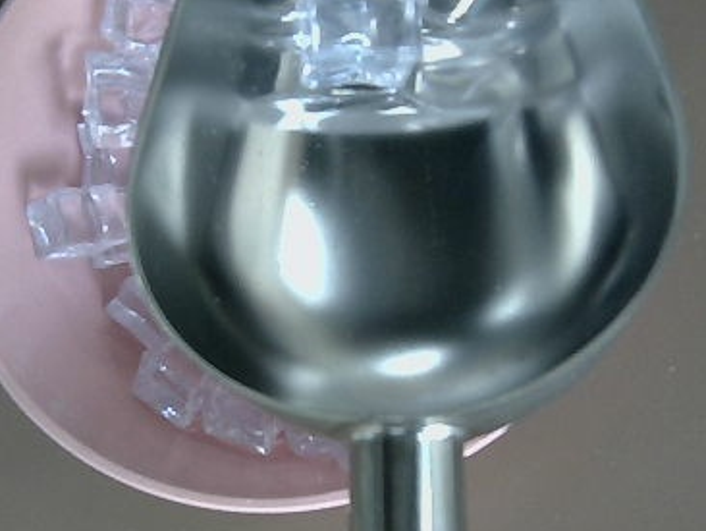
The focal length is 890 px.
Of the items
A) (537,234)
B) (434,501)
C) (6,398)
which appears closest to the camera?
(434,501)

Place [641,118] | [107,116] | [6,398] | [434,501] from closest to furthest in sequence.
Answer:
[434,501]
[641,118]
[107,116]
[6,398]

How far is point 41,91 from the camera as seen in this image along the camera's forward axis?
27.8 centimetres

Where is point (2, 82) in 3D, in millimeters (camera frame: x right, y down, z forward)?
(-105, -55, 268)

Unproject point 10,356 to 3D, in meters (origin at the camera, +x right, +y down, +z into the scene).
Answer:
(-0.093, 0.025, 0.237)

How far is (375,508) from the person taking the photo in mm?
100

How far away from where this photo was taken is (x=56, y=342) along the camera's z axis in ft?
0.845

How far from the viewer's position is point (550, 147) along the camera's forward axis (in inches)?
5.08

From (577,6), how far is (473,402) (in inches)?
2.52

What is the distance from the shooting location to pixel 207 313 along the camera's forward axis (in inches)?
4.82

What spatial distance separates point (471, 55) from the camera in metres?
0.132

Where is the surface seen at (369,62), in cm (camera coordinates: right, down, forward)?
(0.2, -2.9, 13.1)

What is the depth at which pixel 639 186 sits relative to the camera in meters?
0.134

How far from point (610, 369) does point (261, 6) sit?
8.06 inches

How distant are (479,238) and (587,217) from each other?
0.017 meters

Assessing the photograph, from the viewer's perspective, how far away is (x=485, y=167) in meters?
0.126

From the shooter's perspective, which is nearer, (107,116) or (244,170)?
(244,170)

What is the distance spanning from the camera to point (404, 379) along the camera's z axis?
11.2 centimetres

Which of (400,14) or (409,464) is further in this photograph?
(400,14)

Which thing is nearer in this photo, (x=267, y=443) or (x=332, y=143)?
(x=332, y=143)

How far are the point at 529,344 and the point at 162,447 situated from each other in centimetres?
15.5

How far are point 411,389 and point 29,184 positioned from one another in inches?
7.83

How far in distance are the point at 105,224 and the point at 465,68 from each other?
6.94 inches
